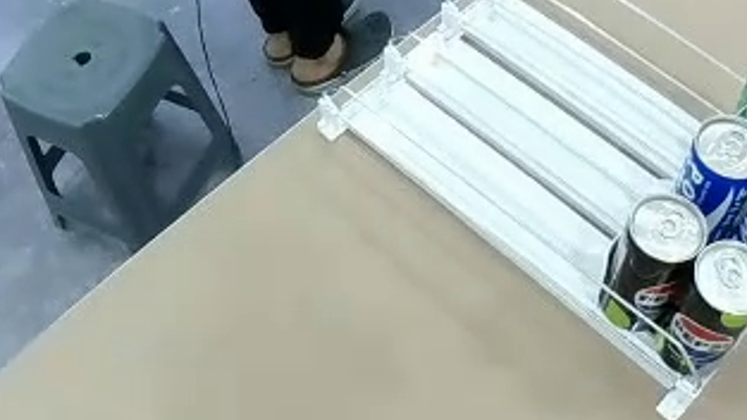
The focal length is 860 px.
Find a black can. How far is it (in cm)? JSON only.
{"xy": [657, 249], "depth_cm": 52.3}
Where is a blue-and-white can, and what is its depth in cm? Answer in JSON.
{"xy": [731, 153], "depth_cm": 53.4}
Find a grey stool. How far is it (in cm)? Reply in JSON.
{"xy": [89, 82], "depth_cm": 137.4}
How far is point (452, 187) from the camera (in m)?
0.689
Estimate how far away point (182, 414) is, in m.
0.610
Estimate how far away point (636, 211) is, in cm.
53.7
